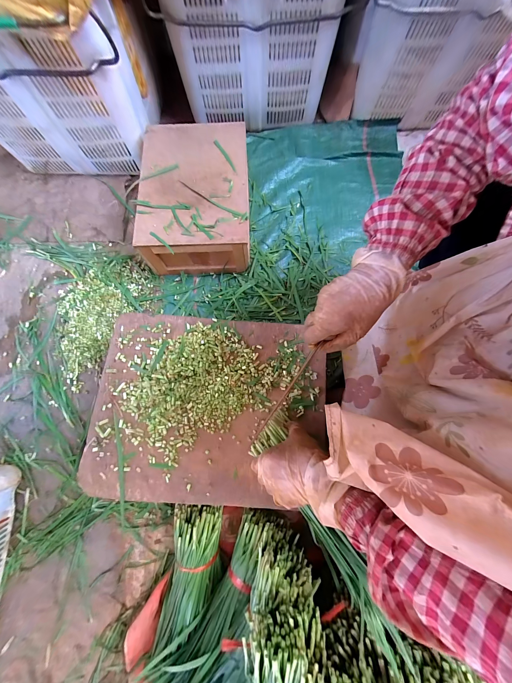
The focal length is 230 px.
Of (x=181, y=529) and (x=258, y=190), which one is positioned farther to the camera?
(x=258, y=190)

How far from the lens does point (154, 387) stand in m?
0.421

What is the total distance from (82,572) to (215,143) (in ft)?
3.521

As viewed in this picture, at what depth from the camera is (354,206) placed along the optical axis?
72.3 cm

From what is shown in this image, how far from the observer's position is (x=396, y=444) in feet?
0.681

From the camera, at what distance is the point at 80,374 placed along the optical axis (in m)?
0.597

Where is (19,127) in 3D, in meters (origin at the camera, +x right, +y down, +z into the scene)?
(-0.647, -0.587, 0.628)

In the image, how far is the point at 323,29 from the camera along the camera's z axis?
1.858 feet

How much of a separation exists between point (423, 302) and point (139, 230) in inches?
23.44

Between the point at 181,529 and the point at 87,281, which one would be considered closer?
the point at 181,529

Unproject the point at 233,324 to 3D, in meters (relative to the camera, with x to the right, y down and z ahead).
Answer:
(-0.046, -0.033, 0.464)

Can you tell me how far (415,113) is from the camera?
71.7 cm

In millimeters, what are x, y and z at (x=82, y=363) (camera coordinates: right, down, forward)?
(-453, 59, 599)

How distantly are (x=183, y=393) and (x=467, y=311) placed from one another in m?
0.454

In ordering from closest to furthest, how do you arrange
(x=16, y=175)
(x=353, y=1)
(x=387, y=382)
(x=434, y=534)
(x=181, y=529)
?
(x=434, y=534)
(x=387, y=382)
(x=181, y=529)
(x=353, y=1)
(x=16, y=175)

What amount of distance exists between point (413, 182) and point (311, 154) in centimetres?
69.6

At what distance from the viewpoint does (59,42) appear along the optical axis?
0.462 m

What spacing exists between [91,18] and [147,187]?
26.1 cm

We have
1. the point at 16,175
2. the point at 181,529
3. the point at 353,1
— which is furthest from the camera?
the point at 16,175

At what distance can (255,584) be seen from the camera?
383mm

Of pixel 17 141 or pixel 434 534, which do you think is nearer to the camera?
pixel 434 534

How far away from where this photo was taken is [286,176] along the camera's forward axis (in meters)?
0.743

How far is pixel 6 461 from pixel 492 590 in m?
0.859
